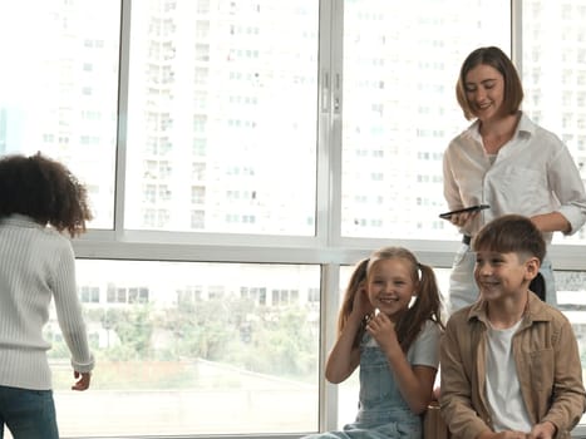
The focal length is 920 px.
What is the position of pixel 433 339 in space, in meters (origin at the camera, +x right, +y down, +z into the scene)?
(0.37, 0.32, 2.42)

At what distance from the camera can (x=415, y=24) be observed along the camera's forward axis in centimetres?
345

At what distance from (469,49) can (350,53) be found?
0.47 meters

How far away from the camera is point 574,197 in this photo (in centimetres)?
254

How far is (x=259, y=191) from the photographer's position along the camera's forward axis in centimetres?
329

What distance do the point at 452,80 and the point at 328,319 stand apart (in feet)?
3.33

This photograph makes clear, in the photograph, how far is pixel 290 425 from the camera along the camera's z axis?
3.27 metres

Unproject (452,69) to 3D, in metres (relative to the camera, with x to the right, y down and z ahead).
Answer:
(0.60, -0.57, 3.47)

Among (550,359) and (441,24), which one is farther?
(441,24)

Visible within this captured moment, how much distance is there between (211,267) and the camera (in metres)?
3.22

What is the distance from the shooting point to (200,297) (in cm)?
321

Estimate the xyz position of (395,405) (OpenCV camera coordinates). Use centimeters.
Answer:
(27, 48, 238)

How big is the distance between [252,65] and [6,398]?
1578 millimetres

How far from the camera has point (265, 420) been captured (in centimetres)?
325

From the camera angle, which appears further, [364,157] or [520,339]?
[364,157]

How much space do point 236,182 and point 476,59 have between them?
107 cm

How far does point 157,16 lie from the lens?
3239 mm

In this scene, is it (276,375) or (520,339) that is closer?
(520,339)

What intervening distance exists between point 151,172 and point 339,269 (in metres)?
0.74

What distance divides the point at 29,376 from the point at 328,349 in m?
1.30

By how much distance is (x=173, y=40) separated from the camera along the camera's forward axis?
3241 millimetres
